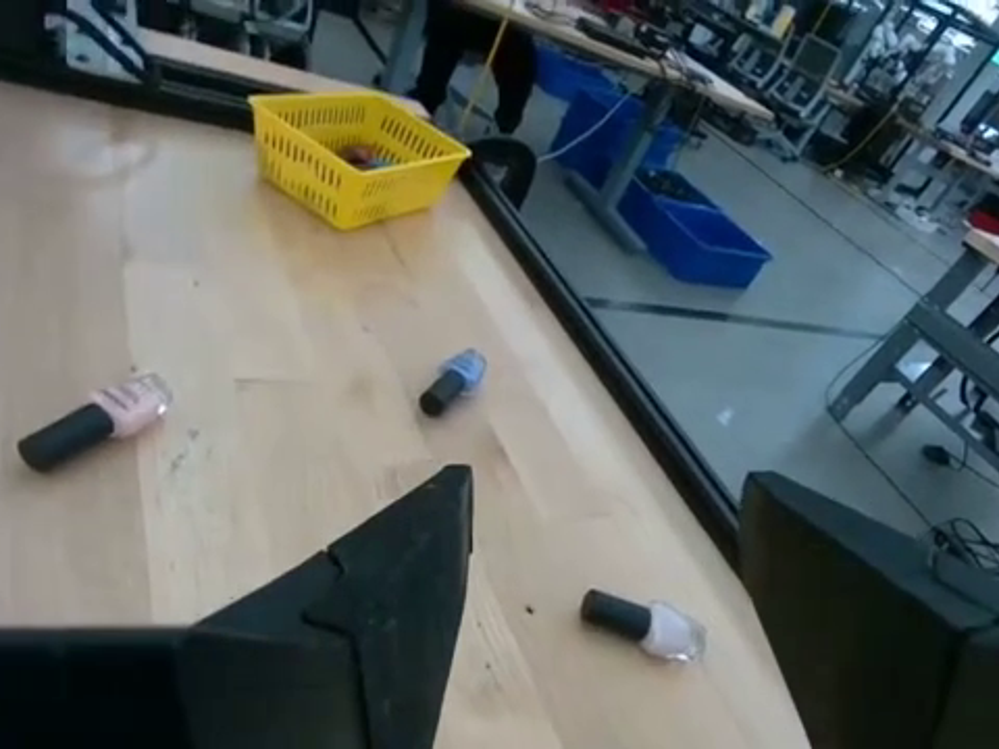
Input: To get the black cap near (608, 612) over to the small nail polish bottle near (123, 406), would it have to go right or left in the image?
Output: Left
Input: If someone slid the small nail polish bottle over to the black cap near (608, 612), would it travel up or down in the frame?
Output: Down
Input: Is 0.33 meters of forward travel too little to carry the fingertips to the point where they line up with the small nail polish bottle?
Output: No
